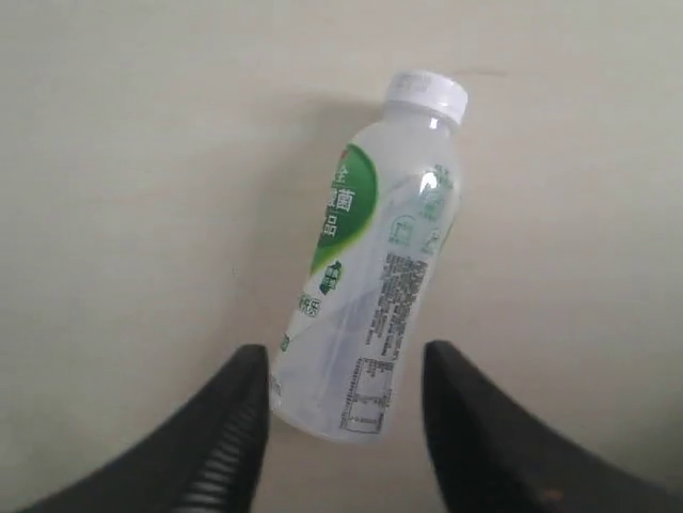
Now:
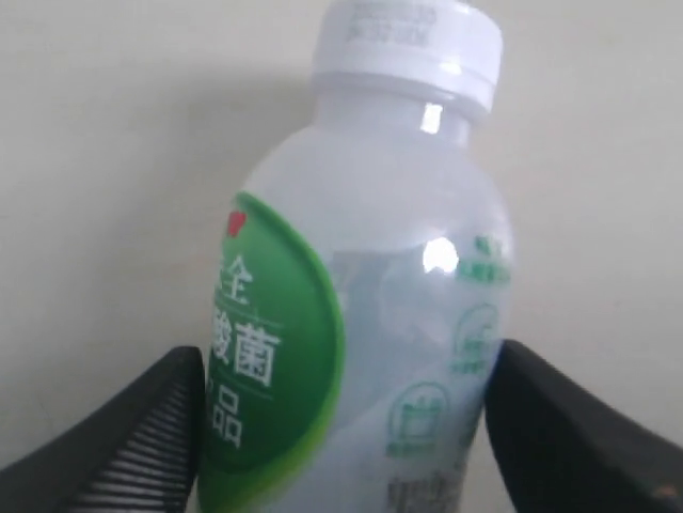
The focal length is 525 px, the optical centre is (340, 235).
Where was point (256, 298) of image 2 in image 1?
[348, 179]
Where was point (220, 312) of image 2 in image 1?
[333, 188]
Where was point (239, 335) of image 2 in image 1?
[340, 193]
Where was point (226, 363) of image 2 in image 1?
[333, 206]
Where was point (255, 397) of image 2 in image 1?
[342, 215]
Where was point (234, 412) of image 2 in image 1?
[333, 223]
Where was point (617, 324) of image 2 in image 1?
[515, 243]
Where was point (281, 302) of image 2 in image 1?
[360, 181]
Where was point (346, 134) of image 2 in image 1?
[391, 124]
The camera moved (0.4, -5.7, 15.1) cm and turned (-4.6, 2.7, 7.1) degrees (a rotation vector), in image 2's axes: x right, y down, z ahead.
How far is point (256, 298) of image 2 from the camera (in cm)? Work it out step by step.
Same point in image 1: (348, 179)
Lens distortion: small
With the camera's turn undone = (348, 179) rotated by (4.6, -2.7, -7.1) degrees = (314, 137)
Parallax in y = 137 - 298 = -161 px
Pixels from centre = 137 - 235 = -98 px
Depth = (focal length * move down - pixels from centre * move ahead) / parallax = (525 * (-5.7) - (-98) * 15.1) / (-161) = (-2992.5 - (-1479.8)) / (-161) = -1512.7 / (-161) = 9.4 cm
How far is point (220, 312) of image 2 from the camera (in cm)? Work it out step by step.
Same point in image 1: (333, 188)
Lens distortion: small
With the camera's turn undone = (333, 188) rotated by (4.6, -2.7, -7.1) degrees = (300, 148)
Parallax in y = 148 - 312 = -164 px
Pixels from centre = 148 - 235 = -87 px
Depth = (focal length * move down - pixels from centre * move ahead) / parallax = (525 * (-5.7) - (-87) * 15.1) / (-164) = (-2992.5 - (-1313.7)) / (-164) = -1678.8 / (-164) = 10.2 cm
